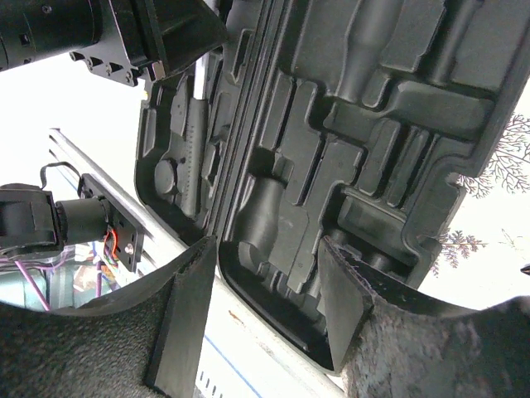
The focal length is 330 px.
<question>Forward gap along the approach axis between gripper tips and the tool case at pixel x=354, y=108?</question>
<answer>about 0.089 metres</answer>
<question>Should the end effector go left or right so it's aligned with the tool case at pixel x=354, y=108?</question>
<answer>right</answer>
